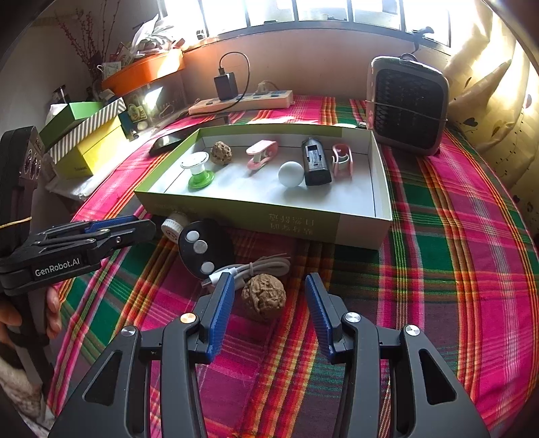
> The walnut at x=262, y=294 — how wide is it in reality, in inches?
about 1.0 in
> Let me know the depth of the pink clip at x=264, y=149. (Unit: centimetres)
about 23.0 cm
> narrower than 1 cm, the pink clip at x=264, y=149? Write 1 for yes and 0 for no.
0
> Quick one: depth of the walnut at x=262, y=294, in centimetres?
about 11.6 cm
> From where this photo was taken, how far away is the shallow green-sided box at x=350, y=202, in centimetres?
about 18.2 cm
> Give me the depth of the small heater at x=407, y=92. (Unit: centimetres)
about 17.3 cm
